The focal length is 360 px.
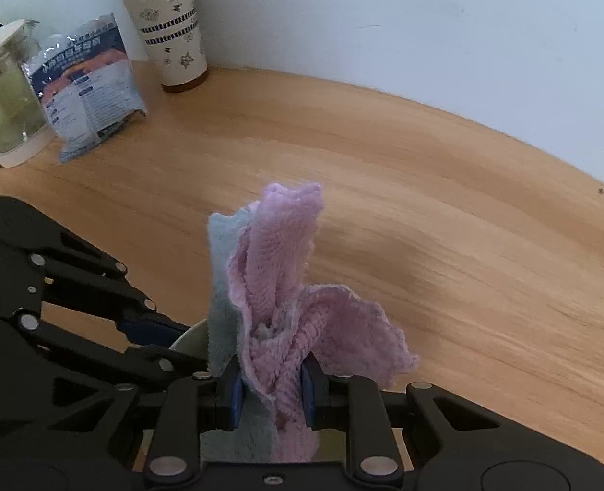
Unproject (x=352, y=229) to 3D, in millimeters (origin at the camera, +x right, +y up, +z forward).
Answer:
(36, 12, 258)

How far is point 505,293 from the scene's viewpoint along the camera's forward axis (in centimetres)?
21.9

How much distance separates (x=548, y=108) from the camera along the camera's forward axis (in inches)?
9.68

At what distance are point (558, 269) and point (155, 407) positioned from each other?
0.28m

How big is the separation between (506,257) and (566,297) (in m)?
0.06

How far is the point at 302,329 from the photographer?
11.7cm

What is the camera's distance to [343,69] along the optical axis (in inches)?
13.13

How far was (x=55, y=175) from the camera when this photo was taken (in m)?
0.34

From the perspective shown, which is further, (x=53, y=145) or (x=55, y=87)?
(x=53, y=145)

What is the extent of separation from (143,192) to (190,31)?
0.670ft

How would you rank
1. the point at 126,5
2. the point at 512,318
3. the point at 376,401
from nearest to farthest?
the point at 376,401
the point at 512,318
the point at 126,5

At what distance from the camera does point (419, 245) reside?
0.807ft

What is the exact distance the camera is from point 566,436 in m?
0.16

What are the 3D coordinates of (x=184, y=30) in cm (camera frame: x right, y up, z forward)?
(-12.6, 24.8, 34.0)

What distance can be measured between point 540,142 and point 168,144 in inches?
14.27

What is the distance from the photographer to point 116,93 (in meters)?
0.35

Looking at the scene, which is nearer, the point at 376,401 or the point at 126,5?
the point at 376,401

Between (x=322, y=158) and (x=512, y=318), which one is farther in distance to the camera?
(x=322, y=158)

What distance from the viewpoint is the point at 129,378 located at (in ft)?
0.37

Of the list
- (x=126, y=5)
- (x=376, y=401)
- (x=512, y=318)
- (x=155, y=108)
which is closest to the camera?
(x=376, y=401)

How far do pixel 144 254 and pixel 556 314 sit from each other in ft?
1.03

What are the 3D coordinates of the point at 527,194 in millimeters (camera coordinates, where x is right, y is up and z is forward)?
(193, 48, 263)

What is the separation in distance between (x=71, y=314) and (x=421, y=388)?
0.27 meters
